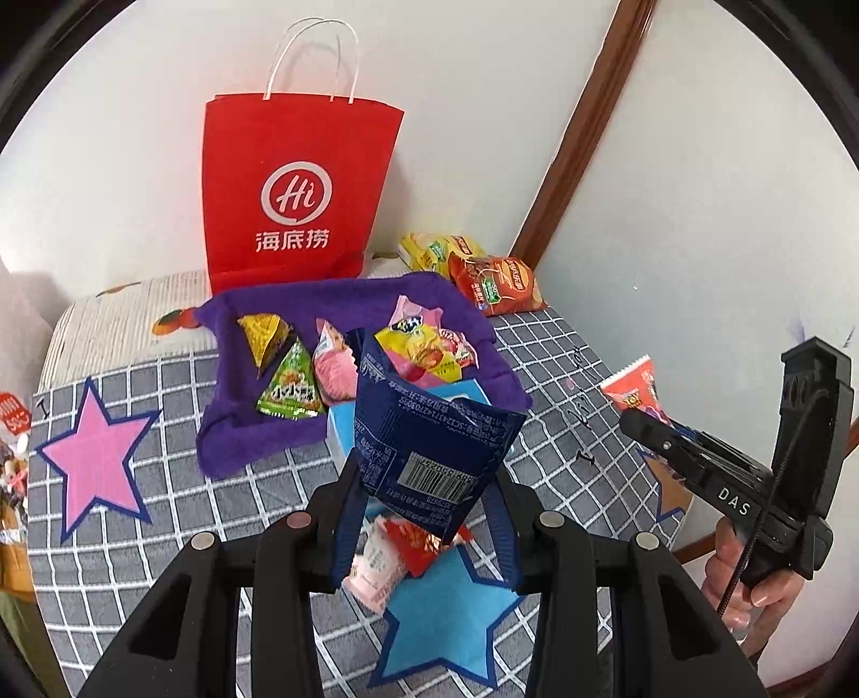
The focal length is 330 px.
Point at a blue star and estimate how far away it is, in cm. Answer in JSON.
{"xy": [443, 616], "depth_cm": 22.5}
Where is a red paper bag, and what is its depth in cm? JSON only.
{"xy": [293, 168], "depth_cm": 29.2}
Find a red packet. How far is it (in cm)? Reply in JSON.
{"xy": [419, 549], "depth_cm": 25.0}
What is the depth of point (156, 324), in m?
0.327
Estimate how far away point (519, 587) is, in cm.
6.3
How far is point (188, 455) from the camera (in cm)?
24.8
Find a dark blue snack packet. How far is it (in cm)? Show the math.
Location: (430, 454)
Endpoints: (355, 410), (489, 482)
Span in pixels = sqrt((489 - 355)**2 + (482 - 410)**2) = 152 px
True span ~ 4.6 cm
Depth = focal length * true span / span in pixels = 330 * 4.6 / 152 = 10.0 cm
